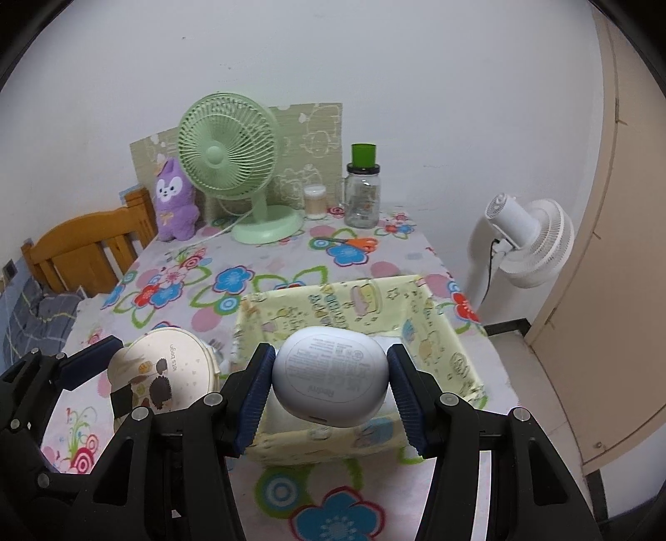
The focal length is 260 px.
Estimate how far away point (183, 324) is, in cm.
35.6
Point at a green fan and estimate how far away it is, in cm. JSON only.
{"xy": [232, 165], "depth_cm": 38.6}
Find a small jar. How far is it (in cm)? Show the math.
Pixel: (313, 202)
Endpoints: (314, 184), (315, 219)
Size in pixels = √((315 - 314)² + (219 - 184)²) = 35 px
Real size ≈ 8.5 cm
Depth = focal length × real size / size in pixels = 260 × 8.5 / 35 = 63.1 cm
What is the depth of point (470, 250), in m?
0.79
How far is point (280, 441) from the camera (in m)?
0.15
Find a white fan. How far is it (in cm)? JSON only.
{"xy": [524, 241], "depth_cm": 54.9}
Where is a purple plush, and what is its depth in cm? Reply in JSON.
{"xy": [172, 202], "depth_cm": 51.9}
